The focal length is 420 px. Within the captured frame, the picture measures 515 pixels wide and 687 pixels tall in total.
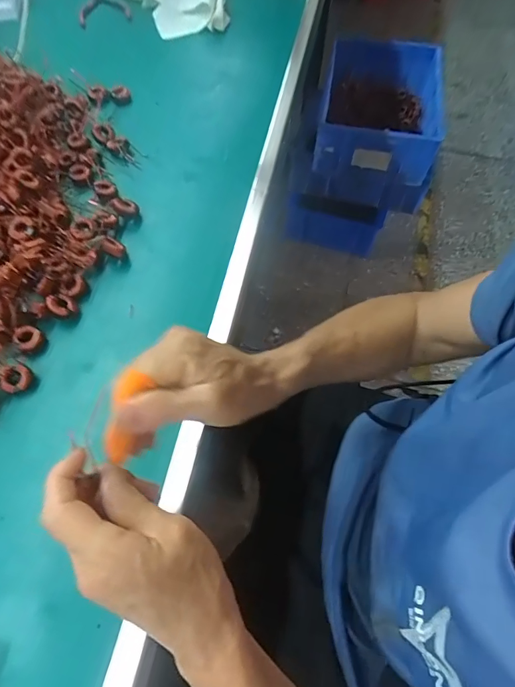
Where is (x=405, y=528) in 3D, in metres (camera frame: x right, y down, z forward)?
(0.116, 0.146, 0.329)

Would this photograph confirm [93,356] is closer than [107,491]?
No

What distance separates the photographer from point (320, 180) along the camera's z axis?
116.2cm

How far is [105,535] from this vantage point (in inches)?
8.72

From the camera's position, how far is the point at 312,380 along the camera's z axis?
1.161 feet

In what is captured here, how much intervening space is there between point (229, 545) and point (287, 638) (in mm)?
592

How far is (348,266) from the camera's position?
1.343 m

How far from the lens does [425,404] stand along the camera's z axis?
49.0 centimetres

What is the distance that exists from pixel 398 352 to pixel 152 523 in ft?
0.936

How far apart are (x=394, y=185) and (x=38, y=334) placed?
1.031 m

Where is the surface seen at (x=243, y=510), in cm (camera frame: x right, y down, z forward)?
(-3.2, 39.7, 99.3)

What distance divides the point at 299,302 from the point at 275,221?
0.839 ft

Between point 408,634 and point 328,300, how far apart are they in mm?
1075

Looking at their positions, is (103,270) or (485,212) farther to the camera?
(485,212)

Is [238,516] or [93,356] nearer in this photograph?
[93,356]

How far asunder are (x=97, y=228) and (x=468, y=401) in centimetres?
38.7

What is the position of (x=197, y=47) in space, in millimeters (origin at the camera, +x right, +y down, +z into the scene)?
(-90, -445, 629)

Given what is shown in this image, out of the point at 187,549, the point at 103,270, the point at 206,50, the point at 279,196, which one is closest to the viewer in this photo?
the point at 187,549

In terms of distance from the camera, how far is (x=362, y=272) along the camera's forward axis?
1336 mm

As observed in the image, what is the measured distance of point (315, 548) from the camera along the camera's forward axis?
470mm

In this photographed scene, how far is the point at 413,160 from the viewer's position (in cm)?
105.6

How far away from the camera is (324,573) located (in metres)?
0.448

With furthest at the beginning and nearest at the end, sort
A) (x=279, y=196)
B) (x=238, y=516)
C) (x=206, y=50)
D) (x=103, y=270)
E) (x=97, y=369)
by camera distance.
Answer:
(x=279, y=196) > (x=238, y=516) > (x=206, y=50) > (x=103, y=270) > (x=97, y=369)
